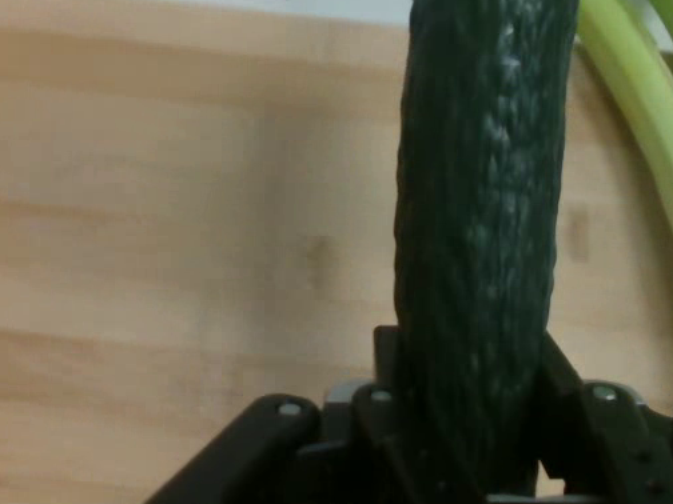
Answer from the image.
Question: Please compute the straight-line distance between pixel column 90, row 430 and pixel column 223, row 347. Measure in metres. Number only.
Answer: 0.053

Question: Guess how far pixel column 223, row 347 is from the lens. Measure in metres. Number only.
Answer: 0.293

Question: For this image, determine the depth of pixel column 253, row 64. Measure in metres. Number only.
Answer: 0.320

